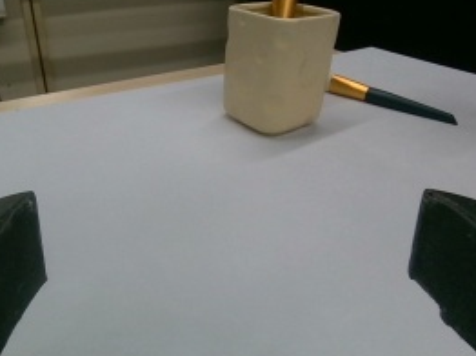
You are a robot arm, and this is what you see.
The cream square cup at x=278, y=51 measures 97 millimetres across.
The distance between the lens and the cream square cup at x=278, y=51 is 333 millimetres.
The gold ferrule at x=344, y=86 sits 474 millimetres from the camera.
